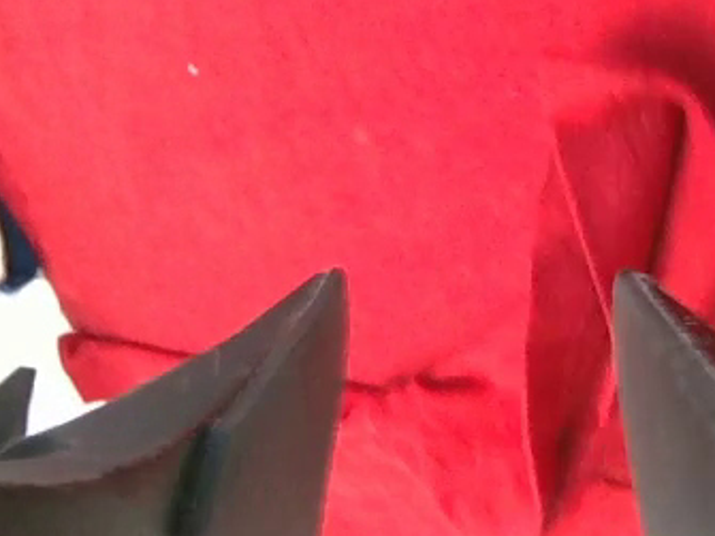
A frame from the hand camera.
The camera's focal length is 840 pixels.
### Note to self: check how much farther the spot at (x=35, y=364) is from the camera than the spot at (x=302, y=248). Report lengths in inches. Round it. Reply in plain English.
Estimated 18in.

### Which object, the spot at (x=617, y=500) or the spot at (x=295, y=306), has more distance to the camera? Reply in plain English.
the spot at (x=617, y=500)

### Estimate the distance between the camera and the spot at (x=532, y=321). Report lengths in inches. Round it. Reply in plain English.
It's about 10in away.

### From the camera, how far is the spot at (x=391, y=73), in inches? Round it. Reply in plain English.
The spot at (x=391, y=73) sits about 10in away.

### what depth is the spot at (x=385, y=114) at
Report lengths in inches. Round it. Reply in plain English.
Its depth is about 11in.

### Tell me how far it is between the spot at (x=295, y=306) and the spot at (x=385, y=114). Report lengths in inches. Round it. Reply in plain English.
Straight line: 7in.

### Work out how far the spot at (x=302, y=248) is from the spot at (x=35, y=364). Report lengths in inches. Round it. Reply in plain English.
Just about 21in.

